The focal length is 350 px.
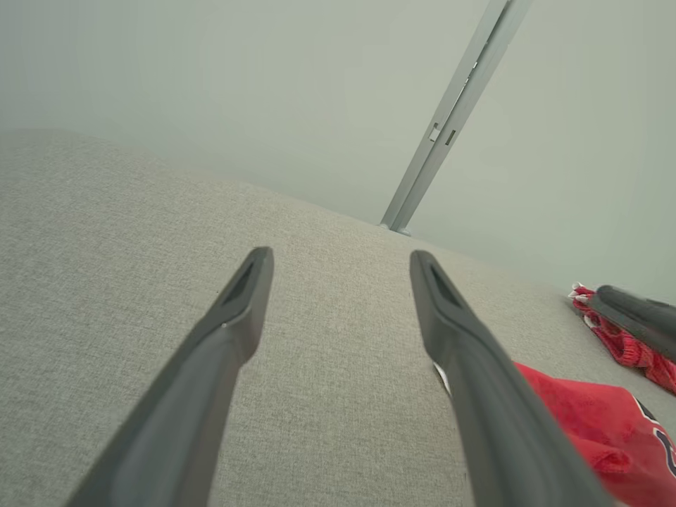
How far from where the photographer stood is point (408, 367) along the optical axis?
0.267 meters

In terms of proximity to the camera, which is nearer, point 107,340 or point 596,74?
point 107,340

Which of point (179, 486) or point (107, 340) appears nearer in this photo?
point (179, 486)

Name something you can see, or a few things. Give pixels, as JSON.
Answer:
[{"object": "garment", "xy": [585, 415]}]

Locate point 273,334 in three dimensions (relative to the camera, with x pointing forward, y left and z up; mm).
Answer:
(245, 45, -57)

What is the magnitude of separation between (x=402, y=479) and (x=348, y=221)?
0.944ft

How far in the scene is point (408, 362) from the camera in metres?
0.272

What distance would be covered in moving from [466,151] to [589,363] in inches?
18.18

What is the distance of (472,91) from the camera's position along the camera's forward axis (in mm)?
637

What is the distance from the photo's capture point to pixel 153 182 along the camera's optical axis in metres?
0.345

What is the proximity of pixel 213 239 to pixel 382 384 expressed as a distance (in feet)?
0.605

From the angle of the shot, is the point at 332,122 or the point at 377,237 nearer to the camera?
the point at 377,237

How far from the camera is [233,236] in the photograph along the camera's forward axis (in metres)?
0.316

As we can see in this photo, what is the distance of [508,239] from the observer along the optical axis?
805mm

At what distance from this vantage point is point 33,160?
1.002 feet

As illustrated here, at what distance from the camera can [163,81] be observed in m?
0.563

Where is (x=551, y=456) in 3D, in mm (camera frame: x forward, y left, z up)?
(58, -35, -34)

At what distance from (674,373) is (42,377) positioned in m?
0.570
